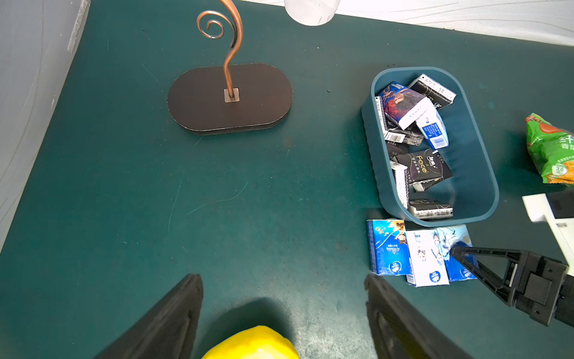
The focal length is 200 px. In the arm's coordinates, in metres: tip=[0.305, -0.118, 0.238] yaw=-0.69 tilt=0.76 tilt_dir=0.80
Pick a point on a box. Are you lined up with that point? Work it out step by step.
Box: at (387, 240)
Going straight down, the gripper lands at: (273, 253)
Offset right in the picture: about 0.170 m
Offset up in the picture: about 0.019 m
Picture right, in the arm's axes = (cos(yaw), sin(yaw)) = (cos(-0.69), sin(-0.69)) = (0.771, -0.637)
Picture up, in the arm's axes = (-sin(yaw), cos(yaw)) = (0.637, 0.771)
Move = offset right * picture right + offset up * picture up = 0.170 * (0.771, -0.637) + 0.019 * (0.637, 0.771) = (0.143, -0.094) m
New position = tip + move = (0.305, -0.118) + (0.143, -0.094) = (0.448, -0.212) m
Length of the move = sqrt(0.143^2 + (-0.094)^2) = 0.171 m
Lined up (within 0.02 m)? 0.171 >= 0.02, so no
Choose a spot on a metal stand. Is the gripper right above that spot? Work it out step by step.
Metal stand: at (214, 105)
Going straight down, the gripper lands at: (273, 253)
Offset right in the picture: about -0.105 m
Offset up in the picture: about 0.226 m
Picture right, in the arm's axes = (cos(yaw), sin(yaw)) = (cos(-0.69), sin(-0.69)) = (0.771, -0.637)
Picture up, in the arm's axes = (-sin(yaw), cos(yaw)) = (0.637, 0.771)
Move = offset right * picture right + offset up * picture up = -0.105 * (0.771, -0.637) + 0.226 * (0.637, 0.771) = (0.063, 0.241) m
New position = tip + move = (0.305, -0.118) + (0.063, 0.241) = (0.368, 0.123) m
Length of the move = sqrt(0.063^2 + 0.241^2) = 0.249 m
Lined up (within 0.02 m)? 0.249 >= 0.02, so no
